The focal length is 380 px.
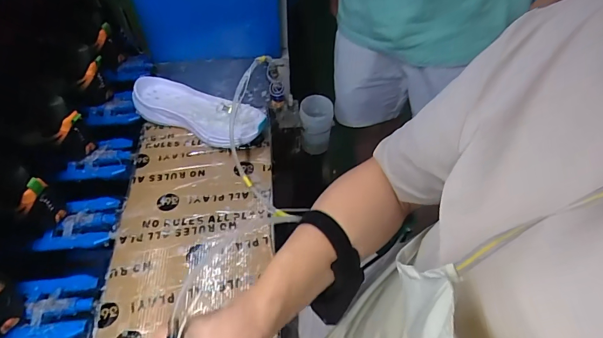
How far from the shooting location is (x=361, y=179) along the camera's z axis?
0.42 metres

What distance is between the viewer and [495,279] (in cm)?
24.5

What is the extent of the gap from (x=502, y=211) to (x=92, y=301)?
1.812ft

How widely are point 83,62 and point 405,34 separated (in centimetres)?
65.1

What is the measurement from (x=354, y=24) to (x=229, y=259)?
546 millimetres

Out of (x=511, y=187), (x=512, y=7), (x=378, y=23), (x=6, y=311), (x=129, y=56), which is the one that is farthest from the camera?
(x=129, y=56)

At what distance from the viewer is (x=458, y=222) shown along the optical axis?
10.97 inches

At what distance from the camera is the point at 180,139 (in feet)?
2.32

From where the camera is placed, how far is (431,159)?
0.34 metres

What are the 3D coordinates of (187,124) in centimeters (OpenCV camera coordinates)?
(-21.3, -8.3, 71.2)

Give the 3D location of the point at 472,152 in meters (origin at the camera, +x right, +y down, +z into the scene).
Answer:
(0.122, -0.012, 0.272)

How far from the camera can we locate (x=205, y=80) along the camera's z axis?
0.84 meters

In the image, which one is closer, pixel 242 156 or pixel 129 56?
pixel 242 156

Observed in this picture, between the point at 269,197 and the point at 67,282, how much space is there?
330 millimetres

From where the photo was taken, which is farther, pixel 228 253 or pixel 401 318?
pixel 228 253

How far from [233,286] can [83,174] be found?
39.9 cm

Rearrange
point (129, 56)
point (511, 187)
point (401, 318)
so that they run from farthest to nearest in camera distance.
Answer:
point (129, 56) > point (401, 318) > point (511, 187)

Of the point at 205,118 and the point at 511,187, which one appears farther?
the point at 205,118

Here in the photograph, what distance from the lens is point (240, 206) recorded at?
0.61 metres

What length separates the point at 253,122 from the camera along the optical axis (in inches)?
26.95

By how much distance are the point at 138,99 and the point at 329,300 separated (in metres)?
0.53

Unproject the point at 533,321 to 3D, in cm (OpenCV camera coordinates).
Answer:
(14.1, 9.3, 23.2)

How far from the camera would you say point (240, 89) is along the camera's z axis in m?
0.62
